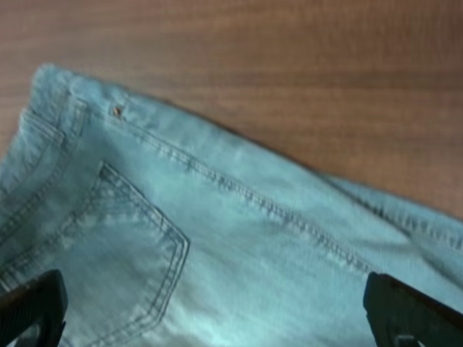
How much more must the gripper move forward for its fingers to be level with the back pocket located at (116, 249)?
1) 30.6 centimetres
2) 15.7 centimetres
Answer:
2)
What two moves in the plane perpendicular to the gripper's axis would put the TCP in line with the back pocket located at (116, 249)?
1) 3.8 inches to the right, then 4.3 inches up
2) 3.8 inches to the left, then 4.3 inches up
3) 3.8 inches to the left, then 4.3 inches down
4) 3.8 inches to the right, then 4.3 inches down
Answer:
3)
